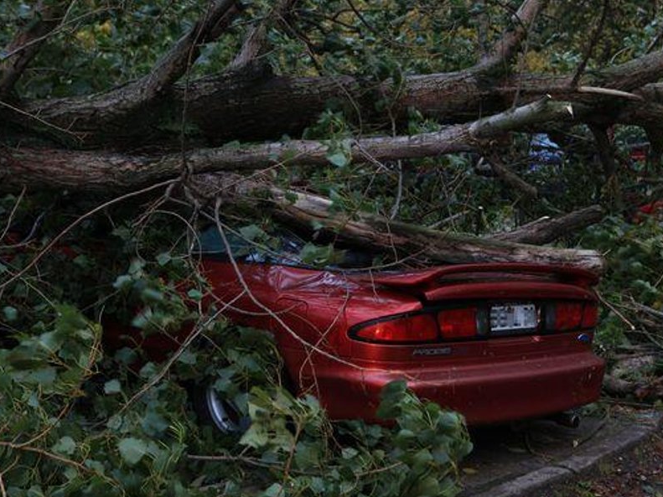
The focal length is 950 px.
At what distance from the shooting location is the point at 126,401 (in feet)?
13.1

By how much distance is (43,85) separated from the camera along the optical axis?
19.5ft

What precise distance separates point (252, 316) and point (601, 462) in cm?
201

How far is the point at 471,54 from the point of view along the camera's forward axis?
277 inches

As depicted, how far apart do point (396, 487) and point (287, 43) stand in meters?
3.07

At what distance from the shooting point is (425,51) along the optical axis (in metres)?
6.93

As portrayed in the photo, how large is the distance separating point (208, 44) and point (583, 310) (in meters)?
2.48

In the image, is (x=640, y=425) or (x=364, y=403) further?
(x=640, y=425)

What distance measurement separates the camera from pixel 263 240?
14.7 ft

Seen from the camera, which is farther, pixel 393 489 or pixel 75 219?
pixel 75 219

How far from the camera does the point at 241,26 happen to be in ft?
19.4

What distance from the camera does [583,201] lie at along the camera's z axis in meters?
7.43

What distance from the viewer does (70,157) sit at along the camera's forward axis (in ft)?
16.6

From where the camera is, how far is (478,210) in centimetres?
642

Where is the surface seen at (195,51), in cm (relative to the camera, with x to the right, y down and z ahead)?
(-72, -104, 503)

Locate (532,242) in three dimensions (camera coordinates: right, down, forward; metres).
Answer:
(1.29, -0.04, 6.03)

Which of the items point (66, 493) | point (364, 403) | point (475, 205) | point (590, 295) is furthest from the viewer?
point (475, 205)

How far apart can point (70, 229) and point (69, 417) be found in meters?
1.15

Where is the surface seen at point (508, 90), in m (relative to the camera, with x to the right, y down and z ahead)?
(1.17, -1.04, 6.24)

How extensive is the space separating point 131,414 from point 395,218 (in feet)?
7.00

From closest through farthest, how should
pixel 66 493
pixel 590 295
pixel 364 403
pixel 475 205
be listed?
pixel 66 493, pixel 364 403, pixel 590 295, pixel 475 205

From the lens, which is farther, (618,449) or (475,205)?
(475,205)

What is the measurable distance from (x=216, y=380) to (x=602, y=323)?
10.0ft
